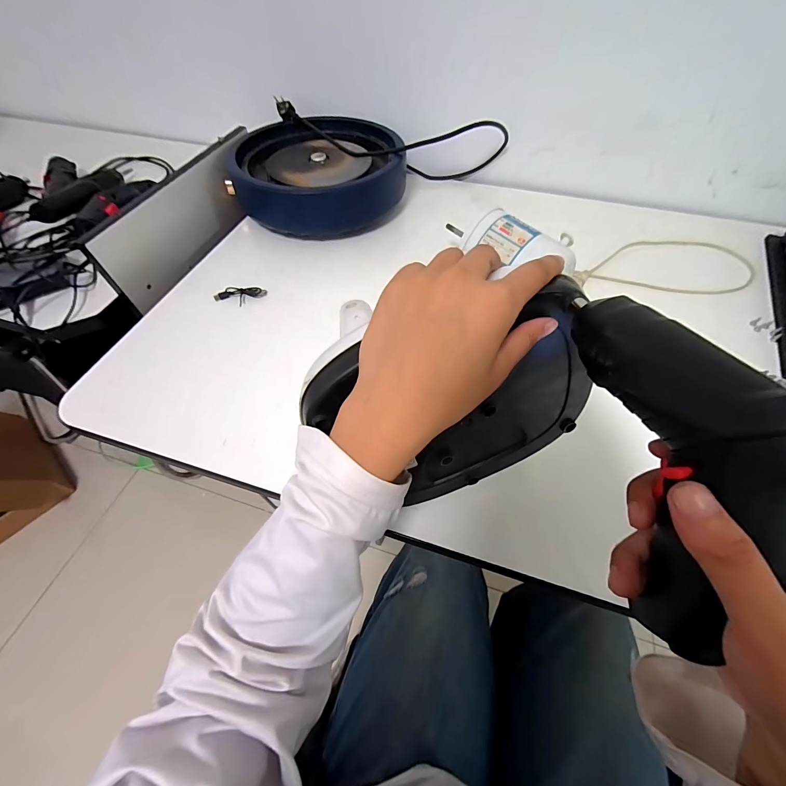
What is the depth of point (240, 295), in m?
0.49
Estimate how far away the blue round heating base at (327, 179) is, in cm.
61.3
